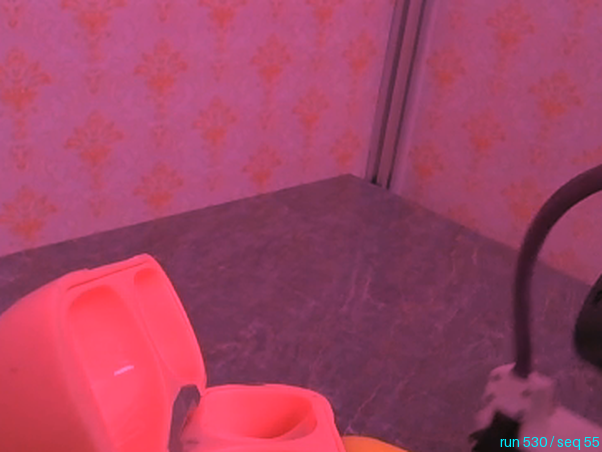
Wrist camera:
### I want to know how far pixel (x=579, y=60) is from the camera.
Around 704 mm

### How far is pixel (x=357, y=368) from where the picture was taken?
Around 501 mm

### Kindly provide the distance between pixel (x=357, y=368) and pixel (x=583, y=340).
Around 293 mm

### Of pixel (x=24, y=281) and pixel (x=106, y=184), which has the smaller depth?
Pixel (x=24, y=281)

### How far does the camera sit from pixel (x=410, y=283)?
Around 630 mm

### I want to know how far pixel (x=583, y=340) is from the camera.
Around 221 mm

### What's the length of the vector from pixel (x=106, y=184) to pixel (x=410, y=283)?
Around 312 mm

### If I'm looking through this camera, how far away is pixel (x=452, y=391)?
Around 492 mm

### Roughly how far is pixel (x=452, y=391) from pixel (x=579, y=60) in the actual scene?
Around 405 mm

